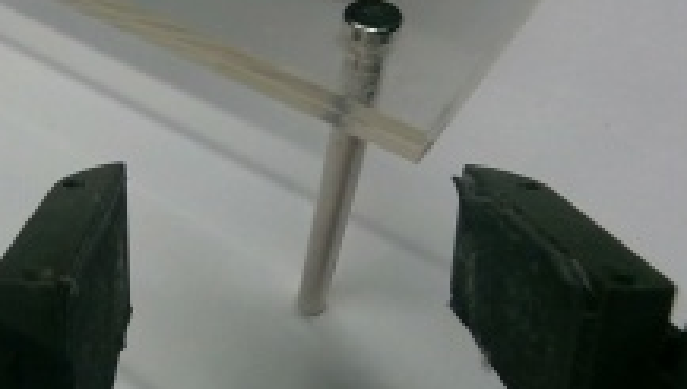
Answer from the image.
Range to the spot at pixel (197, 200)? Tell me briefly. Maybe 0.156 m.
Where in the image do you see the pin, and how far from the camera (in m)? (340, 188), 0.114 m
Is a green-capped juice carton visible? No.
